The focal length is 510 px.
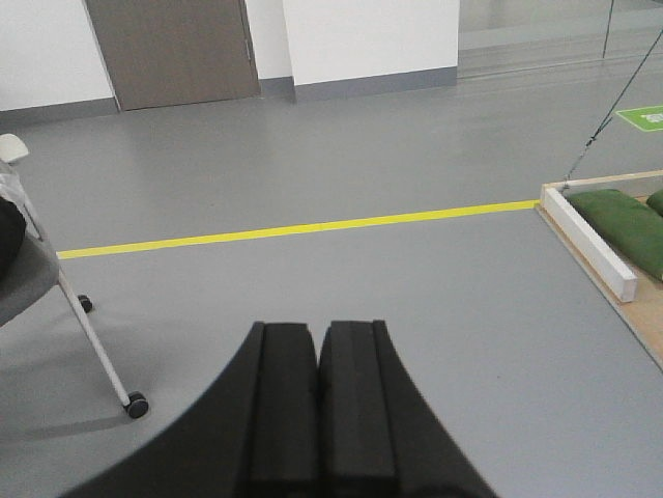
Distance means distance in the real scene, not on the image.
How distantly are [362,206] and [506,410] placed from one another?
3.212 feet

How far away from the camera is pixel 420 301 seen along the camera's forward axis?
1.45 m

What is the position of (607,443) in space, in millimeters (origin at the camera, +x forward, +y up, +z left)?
(1028, -432, -573)

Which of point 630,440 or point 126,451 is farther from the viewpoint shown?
point 126,451

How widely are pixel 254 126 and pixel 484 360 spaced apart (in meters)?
1.99

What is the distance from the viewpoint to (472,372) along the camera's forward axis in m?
1.22

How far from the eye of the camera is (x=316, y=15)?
9.309 feet

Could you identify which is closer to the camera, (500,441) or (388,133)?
(500,441)

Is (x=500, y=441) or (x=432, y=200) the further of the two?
(x=432, y=200)

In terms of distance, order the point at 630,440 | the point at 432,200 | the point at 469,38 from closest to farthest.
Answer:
the point at 630,440 < the point at 432,200 < the point at 469,38

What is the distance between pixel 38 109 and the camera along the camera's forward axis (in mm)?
3343

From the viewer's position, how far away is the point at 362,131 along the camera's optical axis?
259.5 cm

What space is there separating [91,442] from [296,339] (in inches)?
49.89

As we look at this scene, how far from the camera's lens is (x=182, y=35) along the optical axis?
313.1cm

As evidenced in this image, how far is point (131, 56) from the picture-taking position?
3187 mm

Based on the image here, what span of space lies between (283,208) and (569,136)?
1.30 m

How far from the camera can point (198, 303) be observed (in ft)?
5.13

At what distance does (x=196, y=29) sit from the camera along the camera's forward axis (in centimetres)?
311.2

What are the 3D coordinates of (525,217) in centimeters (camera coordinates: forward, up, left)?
(175.0, 3.1, -69.9)

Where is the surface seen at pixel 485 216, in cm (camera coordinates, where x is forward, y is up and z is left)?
(178.7, 3.5, -57.5)

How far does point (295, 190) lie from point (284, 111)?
1019 mm

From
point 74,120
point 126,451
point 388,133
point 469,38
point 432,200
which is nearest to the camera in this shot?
point 126,451

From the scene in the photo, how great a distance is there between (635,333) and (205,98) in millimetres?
2807
